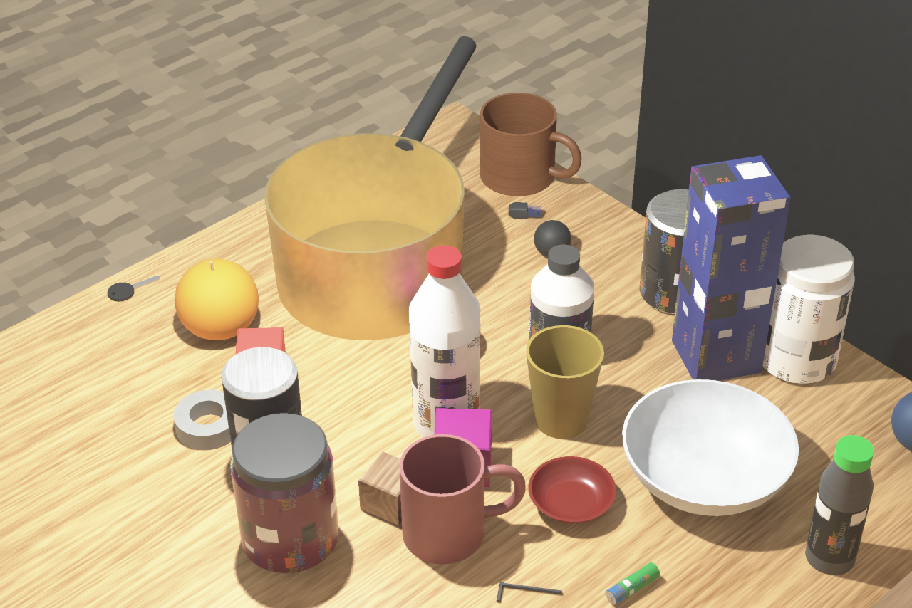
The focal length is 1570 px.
the jar at pixel (284, 493) distance from viewpoint - 1.28 m
the battery at pixel (632, 583) distance from lens - 1.32 m
the spot at pixel (397, 491) depth from viewpoint - 1.36 m
depth to the spot at pixel (463, 86) - 3.14 m
